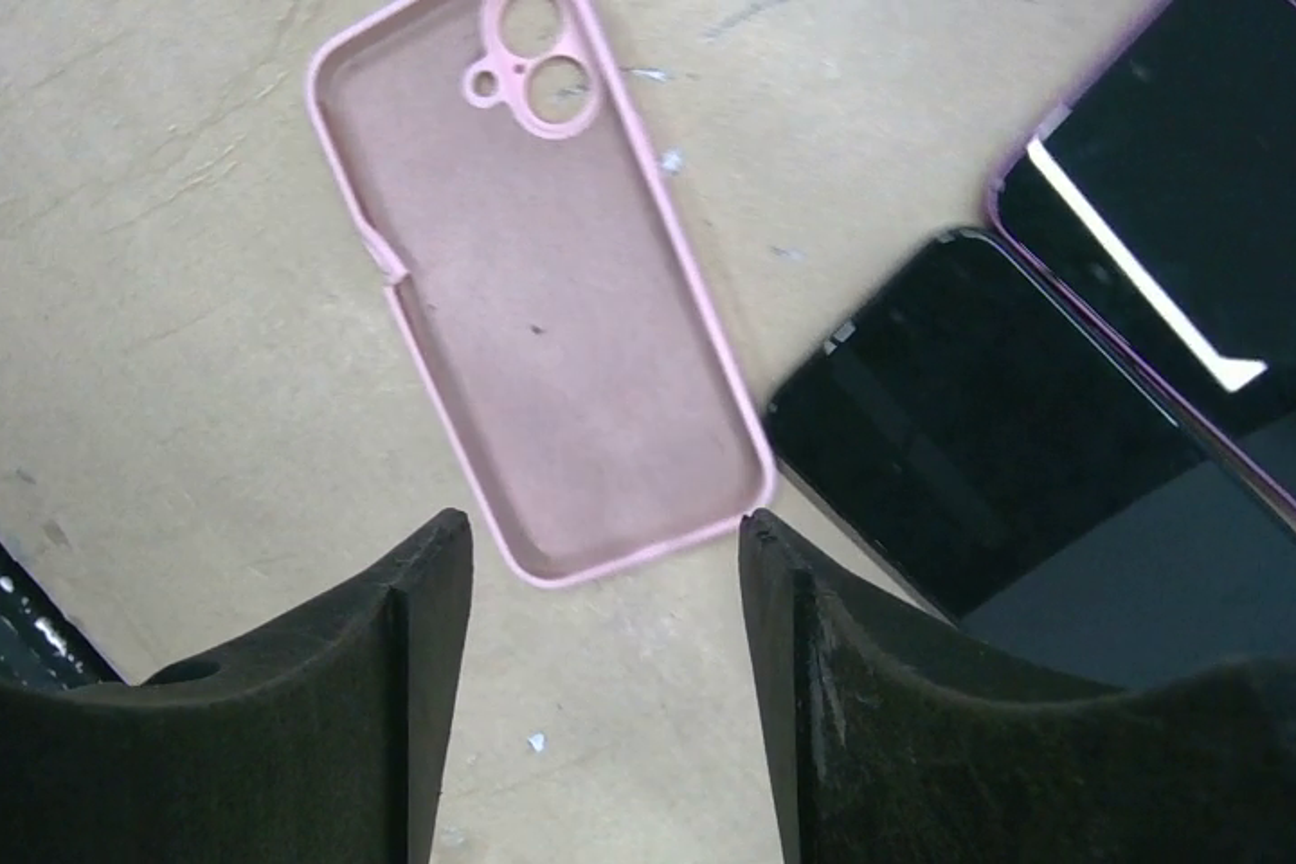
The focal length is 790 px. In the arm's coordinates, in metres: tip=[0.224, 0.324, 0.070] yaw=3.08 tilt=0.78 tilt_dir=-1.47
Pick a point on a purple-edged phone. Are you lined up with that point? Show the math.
Purple-edged phone: pixel (1179, 189)
Going straight down, the gripper lands at: (644, 473)
Gap right in the image ≈ 0.120 m
Gap up in the image ≈ 0.068 m
Image right, in the arm's axes = (cos(yaw), sin(yaw)) = (cos(3.08), sin(3.08)) = (-0.998, 0.062)
Image up, in the arm's axes = (-sin(yaw), cos(yaw)) = (-0.062, -0.998)
Move = gap right × image right + gap up × image up = 0.120 × (-0.998, 0.062) + 0.068 × (-0.062, -0.998) = (-0.124, -0.060) m
Target = tip + move = (0.224, 0.324) + (-0.124, -0.060) = (0.100, 0.264) m
Distance to move = √((-0.124)² + (-0.060)²) = 0.138 m
Lined up (within 0.02 m)? 0.138 ≥ 0.02, so no
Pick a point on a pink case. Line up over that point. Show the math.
Pink case: pixel (512, 211)
Going straight down, the gripper lands at: (644, 473)
Gap right in the image ≈ -0.033 m
Gap up in the image ≈ 0.068 m
Image right, in the arm's axes = (cos(yaw), sin(yaw)) = (cos(3.08), sin(3.08)) = (-0.998, 0.062)
Image up, in the arm's axes = (-sin(yaw), cos(yaw)) = (-0.062, -0.998)
Move = gap right × image right + gap up × image up = -0.033 × (-0.998, 0.062) + 0.068 × (-0.062, -0.998) = (0.029, -0.070) m
Target = tip + move = (0.224, 0.324) + (0.029, -0.070) = (0.253, 0.254) m
Distance to move = √(0.029² + (-0.070)²) = 0.076 m
Lined up already (within 0.02 m)? 0.076 ≥ 0.02, so no
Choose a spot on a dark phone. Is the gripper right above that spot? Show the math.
Dark phone: pixel (962, 423)
Going straight down, the gripper lands at: (644, 473)
Gap right in the image ≈ 0.078 m
Gap up in the image ≈ 0.015 m
Image right, in the arm's axes = (cos(yaw), sin(yaw)) = (cos(3.08), sin(3.08)) = (-0.998, 0.062)
Image up, in the arm's axes = (-sin(yaw), cos(yaw)) = (-0.062, -0.998)
Move = gap right × image right + gap up × image up = 0.078 × (-0.998, 0.062) + 0.015 × (-0.062, -0.998) = (-0.079, -0.010) m
Target = tip + move = (0.224, 0.324) + (-0.079, -0.010) = (0.145, 0.314) m
Distance to move = √((-0.079)² + (-0.010)²) = 0.080 m
Lined up (within 0.02 m)? 0.080 ≥ 0.02, so no
